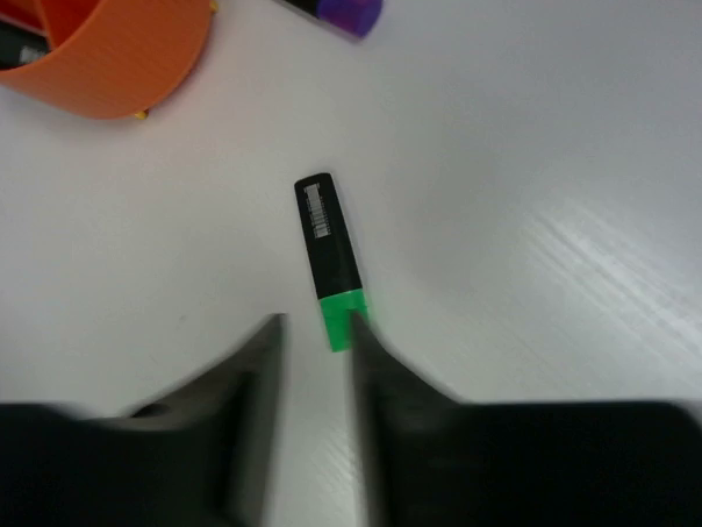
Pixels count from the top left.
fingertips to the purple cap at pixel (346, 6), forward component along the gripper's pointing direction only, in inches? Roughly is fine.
8 in
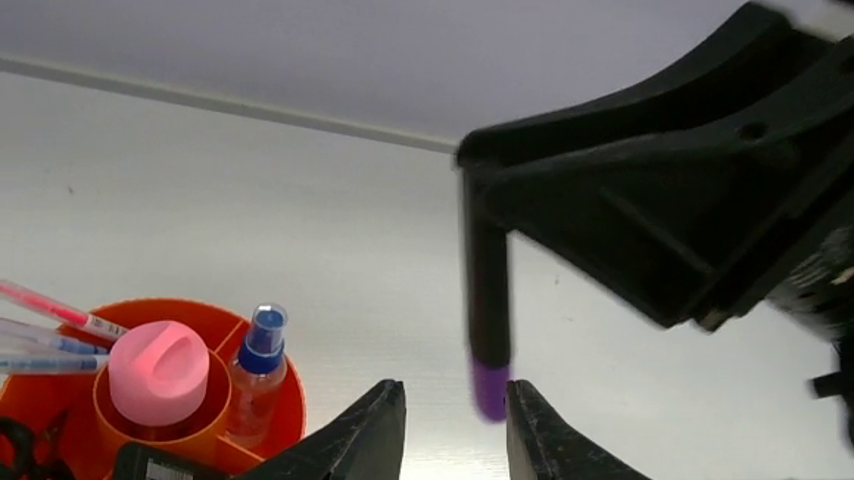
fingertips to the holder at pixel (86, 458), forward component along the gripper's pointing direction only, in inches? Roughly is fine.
2 in
